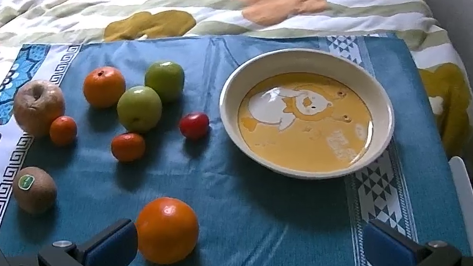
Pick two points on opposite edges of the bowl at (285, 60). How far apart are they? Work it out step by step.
Actual span ≈ 19.6 cm
Edge pixels: (220, 114), (393, 114)
Apparent span = 393 - 220 = 173 px
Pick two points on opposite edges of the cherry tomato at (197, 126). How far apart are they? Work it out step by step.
Actual span ≈ 3.4 cm
Edge pixels: (179, 126), (208, 126)
Apparent span = 208 - 179 = 29 px
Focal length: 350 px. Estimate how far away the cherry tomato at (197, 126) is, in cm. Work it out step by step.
Distance = focal length · actual span / apparent span = 350 · 3.4 / 29 = 41.0 cm
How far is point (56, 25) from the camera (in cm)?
93.1
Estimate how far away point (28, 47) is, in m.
0.525
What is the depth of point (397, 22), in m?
0.840
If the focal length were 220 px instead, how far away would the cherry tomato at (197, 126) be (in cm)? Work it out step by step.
Distance = focal length · actual span / apparent span = 220 · 3.4 / 29 = 25.8 cm
